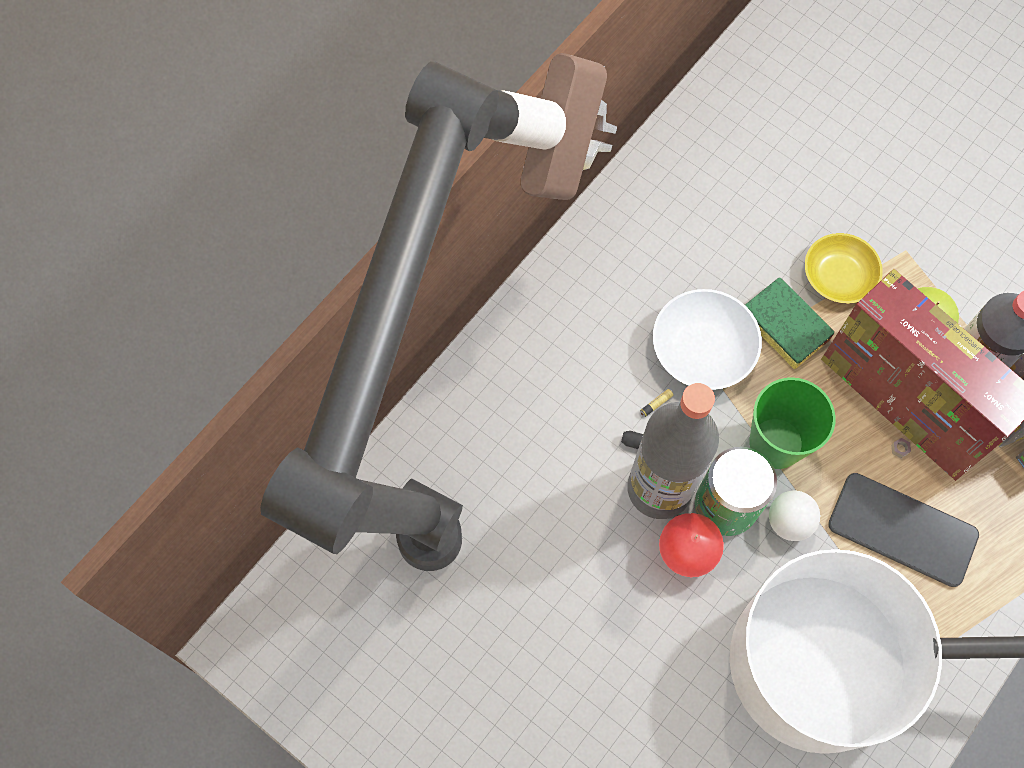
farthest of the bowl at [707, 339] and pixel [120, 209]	Pixel [120, 209]
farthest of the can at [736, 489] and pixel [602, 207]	Pixel [602, 207]
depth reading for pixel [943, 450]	1.46 m
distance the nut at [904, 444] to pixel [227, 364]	1.33 m
